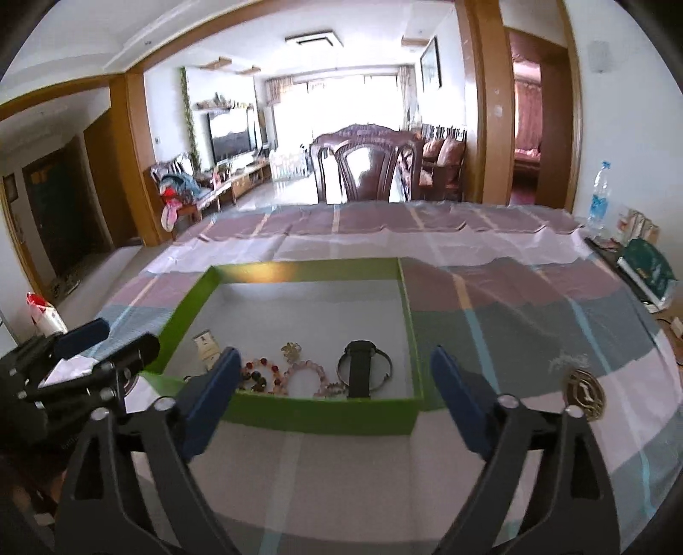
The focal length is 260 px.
Prompt: What is the depth value of the plaid tablecloth located at (512, 307)?
Response: 12.8 inches

